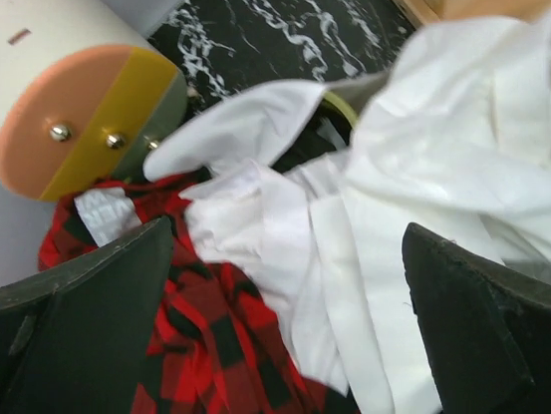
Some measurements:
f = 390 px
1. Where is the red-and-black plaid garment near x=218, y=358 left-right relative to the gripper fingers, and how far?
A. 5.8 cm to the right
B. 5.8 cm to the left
B
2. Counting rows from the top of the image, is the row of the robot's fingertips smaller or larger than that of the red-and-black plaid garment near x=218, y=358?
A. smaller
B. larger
A
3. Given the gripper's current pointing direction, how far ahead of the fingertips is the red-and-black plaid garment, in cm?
1.2 cm.
